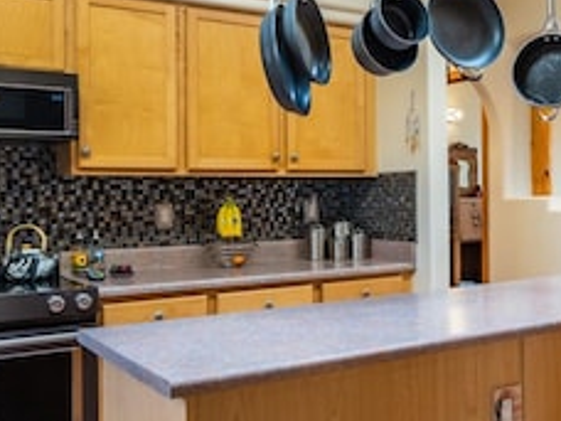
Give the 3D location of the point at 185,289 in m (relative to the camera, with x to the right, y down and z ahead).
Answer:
(-0.37, 0.32, 3.39)

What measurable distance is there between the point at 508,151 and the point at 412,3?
312 centimetres

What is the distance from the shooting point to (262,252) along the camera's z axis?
4279 millimetres

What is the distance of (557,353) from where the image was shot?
208 cm

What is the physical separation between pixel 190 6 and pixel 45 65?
2.35ft

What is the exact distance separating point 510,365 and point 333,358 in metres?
0.56

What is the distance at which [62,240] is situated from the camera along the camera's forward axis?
3.83 meters

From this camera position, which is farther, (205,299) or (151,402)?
(205,299)

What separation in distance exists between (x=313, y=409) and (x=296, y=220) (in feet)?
8.73

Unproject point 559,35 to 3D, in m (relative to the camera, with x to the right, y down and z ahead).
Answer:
(0.88, -0.55, 2.34)

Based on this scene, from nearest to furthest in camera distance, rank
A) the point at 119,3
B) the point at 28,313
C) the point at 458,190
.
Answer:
the point at 28,313
the point at 119,3
the point at 458,190

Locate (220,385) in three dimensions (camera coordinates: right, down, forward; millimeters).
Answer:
(-109, 346, 1618)

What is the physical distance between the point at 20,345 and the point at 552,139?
370 centimetres

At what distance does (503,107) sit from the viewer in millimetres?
4999

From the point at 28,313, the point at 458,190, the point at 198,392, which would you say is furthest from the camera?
the point at 458,190

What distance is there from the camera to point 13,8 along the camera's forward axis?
3446 mm

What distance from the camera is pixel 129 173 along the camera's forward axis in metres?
3.68

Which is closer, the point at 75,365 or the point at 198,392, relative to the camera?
the point at 198,392

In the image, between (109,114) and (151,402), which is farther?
(109,114)

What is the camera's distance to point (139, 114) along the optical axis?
3688 millimetres

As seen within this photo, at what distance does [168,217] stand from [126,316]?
79 cm

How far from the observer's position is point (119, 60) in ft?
12.0

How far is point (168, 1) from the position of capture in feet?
12.2
